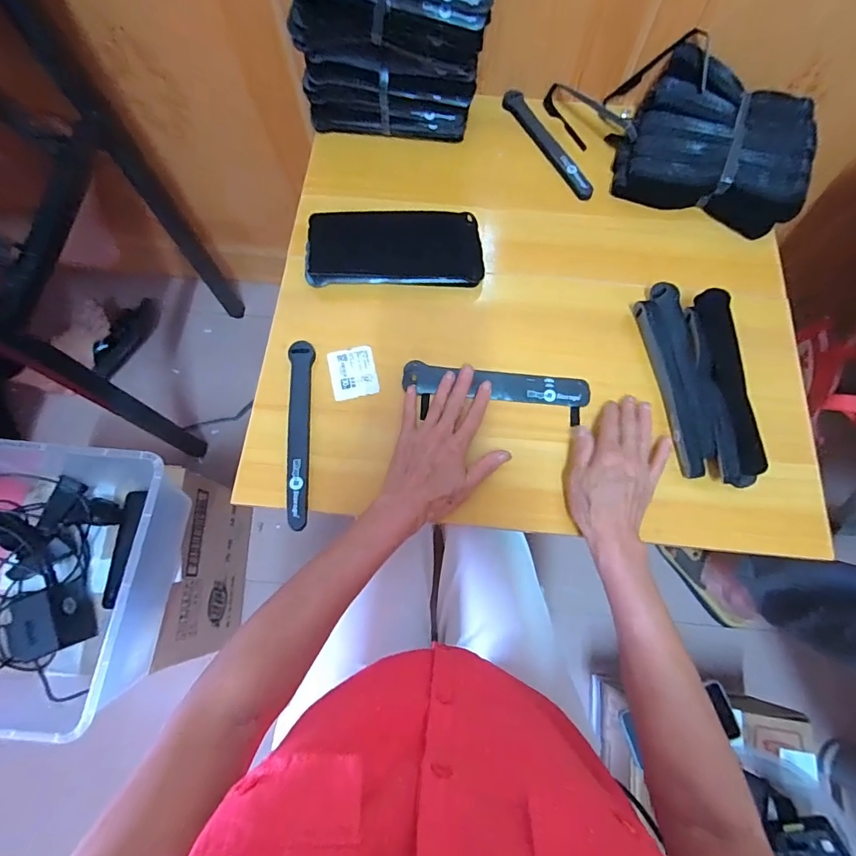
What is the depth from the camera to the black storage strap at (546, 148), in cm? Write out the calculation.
Edge pixels: (505, 92), (591, 196)
Physical size across the line of sight ≈ 17.9 cm
Size in the image = √((591 − 505)² + (196 − 92)²) = 135 px
Focal length ≈ 450 px
Distance = focal length × physical size / size in the image = 450 × 17.9 / 135 = 59.7 cm
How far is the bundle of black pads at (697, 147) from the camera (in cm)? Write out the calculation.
Edge pixels: (603, 102), (813, 102)
Physical size across the line of sight ≈ 26.0 cm
Size in the image = 813 − 603 = 210 px
Distance = focal length × physical size / size in the image = 450 × 26.0 / 210 = 55.7 cm
